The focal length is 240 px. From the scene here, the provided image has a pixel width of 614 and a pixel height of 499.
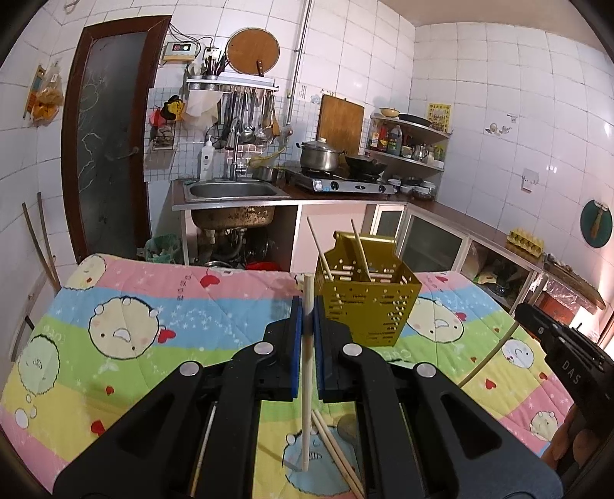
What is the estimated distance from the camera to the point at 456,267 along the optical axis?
135.9 cm

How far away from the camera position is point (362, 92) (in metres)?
1.694

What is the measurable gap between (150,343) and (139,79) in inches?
59.47

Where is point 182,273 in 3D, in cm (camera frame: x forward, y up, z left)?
(45.6, -5.2, 26.4)

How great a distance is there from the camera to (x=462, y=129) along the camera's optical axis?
5.232 feet

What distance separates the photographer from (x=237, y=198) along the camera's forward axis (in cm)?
103.8

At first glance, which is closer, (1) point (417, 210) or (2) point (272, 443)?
(2) point (272, 443)

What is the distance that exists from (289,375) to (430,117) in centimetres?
251.6

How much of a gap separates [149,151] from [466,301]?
1.681 meters

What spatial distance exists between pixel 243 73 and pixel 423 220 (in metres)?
1.595

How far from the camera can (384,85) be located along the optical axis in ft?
5.789

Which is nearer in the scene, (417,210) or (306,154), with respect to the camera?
(306,154)

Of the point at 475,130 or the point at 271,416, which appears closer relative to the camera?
the point at 271,416

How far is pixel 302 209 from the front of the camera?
4.102ft

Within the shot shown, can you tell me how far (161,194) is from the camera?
129.9 centimetres

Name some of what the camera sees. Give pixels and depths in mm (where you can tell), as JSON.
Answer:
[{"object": "cartoon-patterned quilt", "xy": [153, 308], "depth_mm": 355}, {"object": "sink", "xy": [234, 190], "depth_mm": 1202}, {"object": "pale wooden chopstick", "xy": [306, 385]}, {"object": "gold perforated utensil holder", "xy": [369, 308], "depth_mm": 332}]

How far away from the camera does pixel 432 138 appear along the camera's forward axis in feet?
5.935

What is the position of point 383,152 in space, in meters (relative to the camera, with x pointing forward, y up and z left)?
(1.905, 0.853, -0.672)
